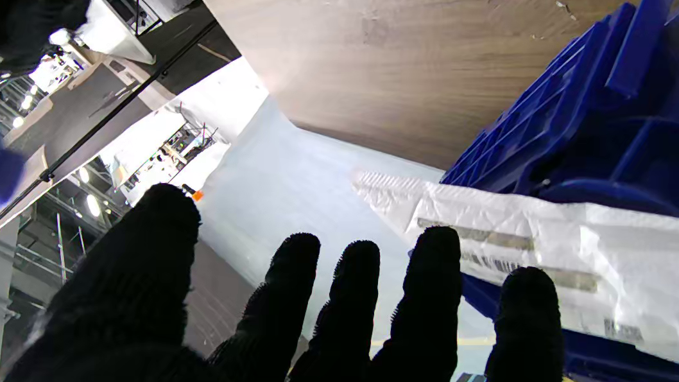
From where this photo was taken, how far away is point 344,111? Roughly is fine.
Somewhere near 23 in.
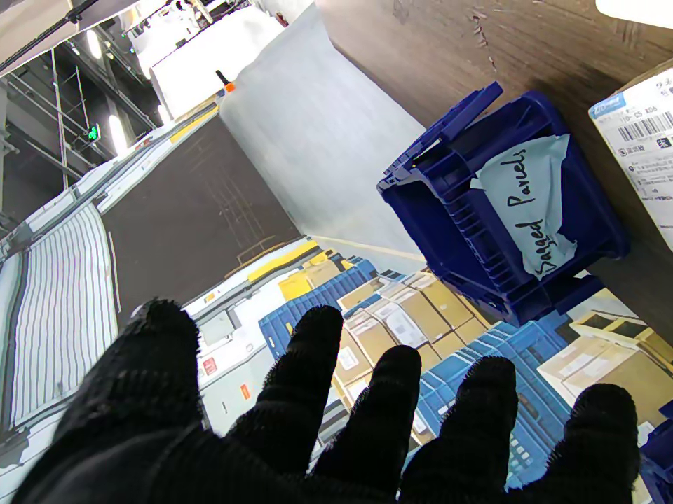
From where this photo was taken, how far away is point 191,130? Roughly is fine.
Somewhere near 40 in.
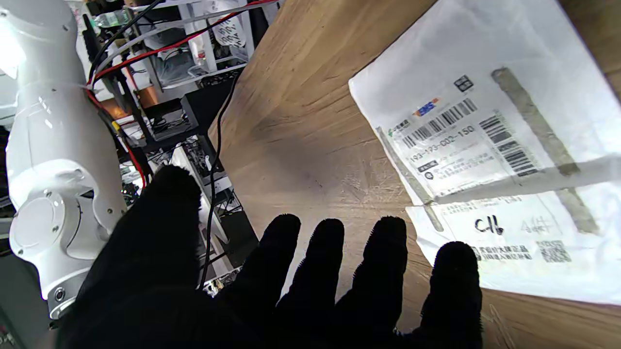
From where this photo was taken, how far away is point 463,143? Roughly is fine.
Somewhere near 8 in.
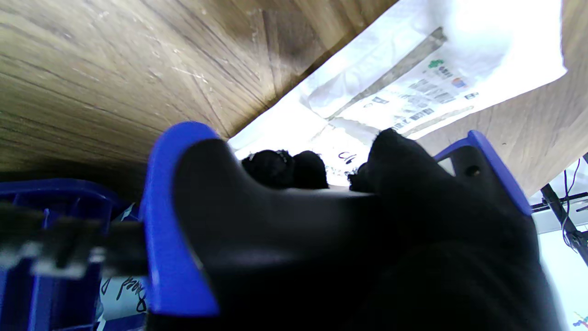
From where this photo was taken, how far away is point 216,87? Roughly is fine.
Somewhere near 6 in.
